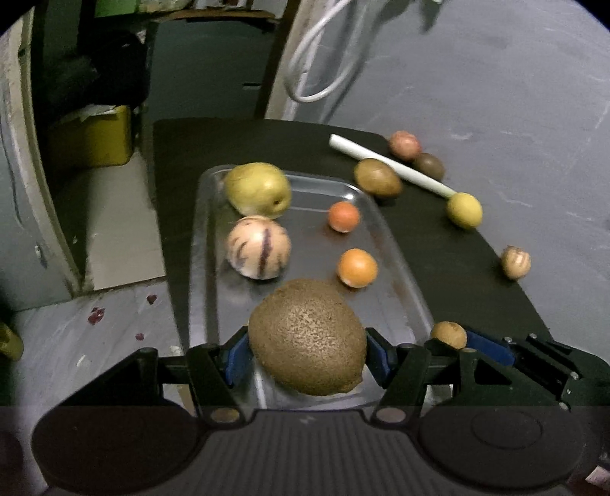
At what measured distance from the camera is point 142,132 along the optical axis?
1.040m

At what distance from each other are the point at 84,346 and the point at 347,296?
0.980 meters

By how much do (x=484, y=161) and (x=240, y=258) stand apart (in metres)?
0.446

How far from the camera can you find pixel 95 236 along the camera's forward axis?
99.0 centimetres

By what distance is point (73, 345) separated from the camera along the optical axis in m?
0.715

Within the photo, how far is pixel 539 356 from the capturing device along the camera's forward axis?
0.142 metres

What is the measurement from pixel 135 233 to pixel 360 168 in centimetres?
109.8

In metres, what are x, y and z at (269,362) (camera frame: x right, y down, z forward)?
(-0.018, 0.045, 0.125)

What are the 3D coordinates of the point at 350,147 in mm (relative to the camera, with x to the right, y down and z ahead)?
(68, -187, 428)

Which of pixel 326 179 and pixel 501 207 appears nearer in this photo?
pixel 326 179

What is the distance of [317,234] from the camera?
29.6cm

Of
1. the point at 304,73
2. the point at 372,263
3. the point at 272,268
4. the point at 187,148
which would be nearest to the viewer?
the point at 272,268

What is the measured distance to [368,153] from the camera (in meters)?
0.430

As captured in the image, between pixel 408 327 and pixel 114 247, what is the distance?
1184mm

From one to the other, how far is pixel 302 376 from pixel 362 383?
10.6 centimetres

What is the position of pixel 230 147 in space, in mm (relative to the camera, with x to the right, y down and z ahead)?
(-106, -161, 358)

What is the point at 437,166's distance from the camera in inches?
18.22

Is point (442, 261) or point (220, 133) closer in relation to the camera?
point (442, 261)

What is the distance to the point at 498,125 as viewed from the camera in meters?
0.363

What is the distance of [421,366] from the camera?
0.089m

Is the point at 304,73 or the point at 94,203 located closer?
the point at 304,73

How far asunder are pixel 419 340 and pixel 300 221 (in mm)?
171

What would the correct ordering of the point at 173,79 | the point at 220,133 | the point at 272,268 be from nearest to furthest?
the point at 272,268, the point at 220,133, the point at 173,79
